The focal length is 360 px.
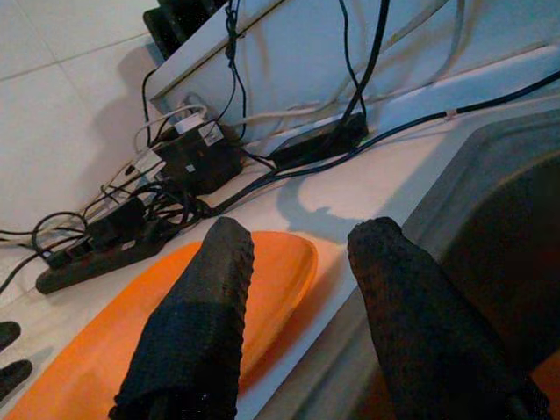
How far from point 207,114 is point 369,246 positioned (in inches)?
24.14

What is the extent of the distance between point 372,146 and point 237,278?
0.375m

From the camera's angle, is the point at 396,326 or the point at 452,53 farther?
the point at 452,53

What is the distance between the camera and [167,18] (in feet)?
2.171

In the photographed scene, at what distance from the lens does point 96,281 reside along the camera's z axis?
1.615ft

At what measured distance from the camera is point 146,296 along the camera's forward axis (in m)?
0.333

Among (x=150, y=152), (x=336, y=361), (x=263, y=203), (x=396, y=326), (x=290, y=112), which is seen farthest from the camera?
(x=150, y=152)

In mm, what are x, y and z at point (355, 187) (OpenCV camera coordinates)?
(74, -22, 343)

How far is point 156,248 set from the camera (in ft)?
1.551

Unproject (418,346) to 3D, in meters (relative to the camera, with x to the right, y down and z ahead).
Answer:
(0.025, 0.025, 0.064)

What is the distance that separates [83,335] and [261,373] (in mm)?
204

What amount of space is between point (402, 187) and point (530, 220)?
0.310ft

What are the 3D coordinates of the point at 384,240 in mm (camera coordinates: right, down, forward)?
(26, 8, 88)

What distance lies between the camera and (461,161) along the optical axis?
284mm

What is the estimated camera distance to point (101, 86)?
28.58 inches

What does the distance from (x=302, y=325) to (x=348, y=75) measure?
331 millimetres

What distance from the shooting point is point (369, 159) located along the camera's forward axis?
1.273 feet

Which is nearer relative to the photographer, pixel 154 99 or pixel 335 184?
pixel 335 184

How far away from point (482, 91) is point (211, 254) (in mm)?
371

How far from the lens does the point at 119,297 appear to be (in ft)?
1.118

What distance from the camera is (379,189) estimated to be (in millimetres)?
316

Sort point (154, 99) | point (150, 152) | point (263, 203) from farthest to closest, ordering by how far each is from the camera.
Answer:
point (154, 99) > point (150, 152) > point (263, 203)

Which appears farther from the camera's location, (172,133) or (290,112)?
(172,133)
